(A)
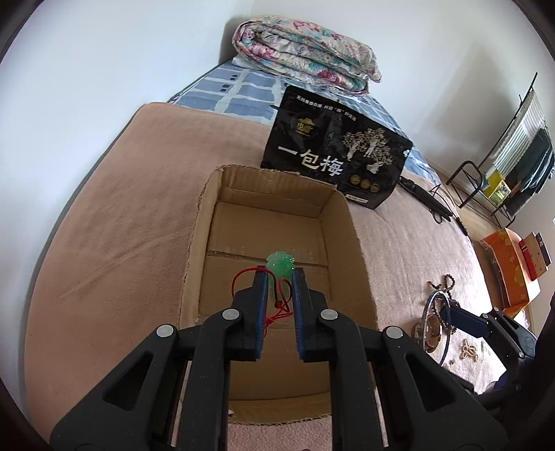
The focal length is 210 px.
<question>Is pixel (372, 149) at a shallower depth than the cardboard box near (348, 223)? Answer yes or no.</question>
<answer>no</answer>
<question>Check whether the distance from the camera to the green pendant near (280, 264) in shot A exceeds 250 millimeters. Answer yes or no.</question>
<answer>no</answer>
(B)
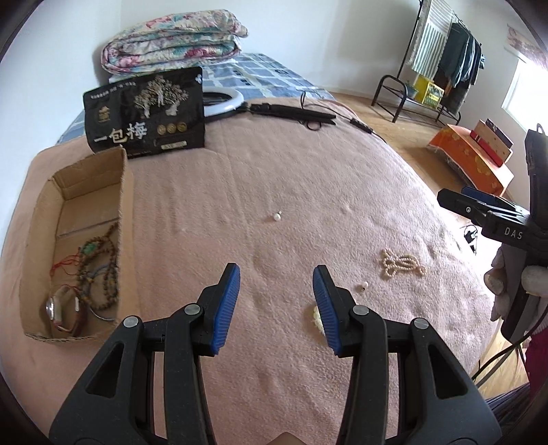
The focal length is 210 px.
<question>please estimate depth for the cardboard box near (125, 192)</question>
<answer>209 millimeters</answer>
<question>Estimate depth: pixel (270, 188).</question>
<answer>313 millimeters</answer>
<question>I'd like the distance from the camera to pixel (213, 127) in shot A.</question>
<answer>392 millimeters</answer>
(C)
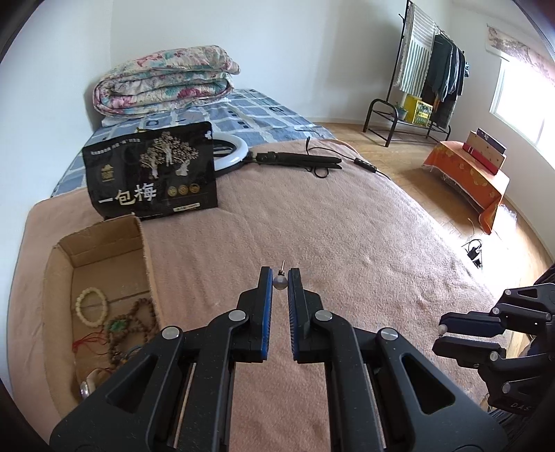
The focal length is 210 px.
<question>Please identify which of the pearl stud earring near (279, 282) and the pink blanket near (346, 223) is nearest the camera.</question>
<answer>the pearl stud earring</answer>
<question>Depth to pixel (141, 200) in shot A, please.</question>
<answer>248 millimeters</answer>
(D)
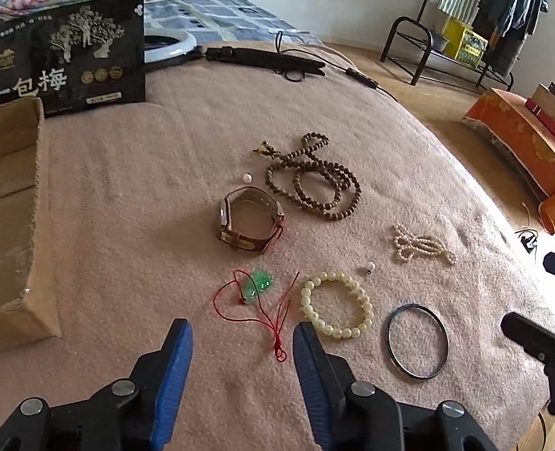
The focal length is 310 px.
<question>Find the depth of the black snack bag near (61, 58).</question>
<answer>283 millimeters</answer>
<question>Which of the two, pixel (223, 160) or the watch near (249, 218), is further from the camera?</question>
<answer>pixel (223, 160)</answer>
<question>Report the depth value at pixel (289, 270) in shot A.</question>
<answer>119 millimeters</answer>
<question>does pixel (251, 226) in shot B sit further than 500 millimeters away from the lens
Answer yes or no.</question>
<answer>no</answer>
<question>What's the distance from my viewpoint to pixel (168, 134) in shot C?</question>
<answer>277 millimeters</answer>
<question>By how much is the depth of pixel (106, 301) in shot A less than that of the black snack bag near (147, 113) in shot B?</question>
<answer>123 millimeters</answer>
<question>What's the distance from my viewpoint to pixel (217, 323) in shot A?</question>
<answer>73 millimeters</answer>
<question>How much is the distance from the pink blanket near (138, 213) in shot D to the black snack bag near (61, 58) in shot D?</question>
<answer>253 millimeters</answer>
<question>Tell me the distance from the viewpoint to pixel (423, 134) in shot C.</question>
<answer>2345 millimeters</answer>
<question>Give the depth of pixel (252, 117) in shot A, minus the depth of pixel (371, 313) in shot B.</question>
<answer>418 millimeters</answer>
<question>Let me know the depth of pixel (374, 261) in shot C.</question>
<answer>318 millimeters</answer>
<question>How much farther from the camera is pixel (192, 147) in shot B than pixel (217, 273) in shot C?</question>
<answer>75 millimeters</answer>
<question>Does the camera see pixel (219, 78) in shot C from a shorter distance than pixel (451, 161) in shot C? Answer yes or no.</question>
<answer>yes</answer>
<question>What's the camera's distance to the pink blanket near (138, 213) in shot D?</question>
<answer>252 millimeters</answer>
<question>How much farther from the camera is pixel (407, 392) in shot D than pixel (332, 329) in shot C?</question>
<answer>137 millimeters</answer>
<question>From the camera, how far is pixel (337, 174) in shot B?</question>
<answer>359 millimeters</answer>
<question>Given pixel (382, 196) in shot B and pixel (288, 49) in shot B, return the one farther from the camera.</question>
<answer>pixel (288, 49) in shot B</answer>
